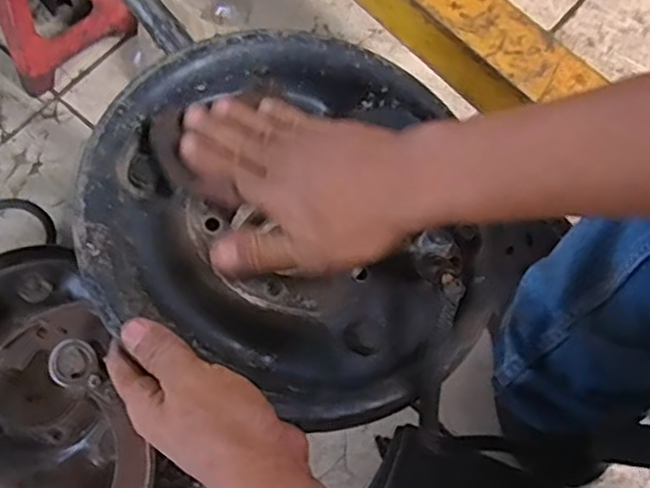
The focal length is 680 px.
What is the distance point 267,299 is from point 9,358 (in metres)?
0.35

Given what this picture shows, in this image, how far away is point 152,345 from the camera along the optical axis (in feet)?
1.20

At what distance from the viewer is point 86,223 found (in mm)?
401

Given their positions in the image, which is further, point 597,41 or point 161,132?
point 597,41

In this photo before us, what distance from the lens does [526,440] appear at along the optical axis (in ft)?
2.00

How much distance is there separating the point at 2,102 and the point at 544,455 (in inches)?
28.66

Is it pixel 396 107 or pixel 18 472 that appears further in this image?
pixel 18 472

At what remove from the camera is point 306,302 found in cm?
42.3

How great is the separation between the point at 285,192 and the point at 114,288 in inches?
4.48

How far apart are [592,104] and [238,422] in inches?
8.84

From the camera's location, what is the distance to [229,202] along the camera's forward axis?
0.42 metres

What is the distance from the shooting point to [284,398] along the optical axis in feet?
1.29

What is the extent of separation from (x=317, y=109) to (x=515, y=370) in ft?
0.89

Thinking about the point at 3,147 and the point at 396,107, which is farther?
the point at 3,147

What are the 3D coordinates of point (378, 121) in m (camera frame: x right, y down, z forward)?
(0.039, -0.089, 0.497)

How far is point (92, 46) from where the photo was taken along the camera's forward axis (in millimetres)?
847

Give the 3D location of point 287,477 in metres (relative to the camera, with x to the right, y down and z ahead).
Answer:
(-0.018, 0.114, 0.333)

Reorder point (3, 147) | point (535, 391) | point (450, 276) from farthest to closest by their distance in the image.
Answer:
point (3, 147) > point (535, 391) > point (450, 276)

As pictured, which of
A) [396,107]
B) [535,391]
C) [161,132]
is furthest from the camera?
[535,391]

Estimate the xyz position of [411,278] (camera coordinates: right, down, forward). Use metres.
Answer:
(0.056, 0.023, 0.447)

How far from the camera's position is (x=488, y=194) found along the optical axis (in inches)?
13.55

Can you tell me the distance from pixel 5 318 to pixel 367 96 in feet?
1.44

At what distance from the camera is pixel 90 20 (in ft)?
2.74
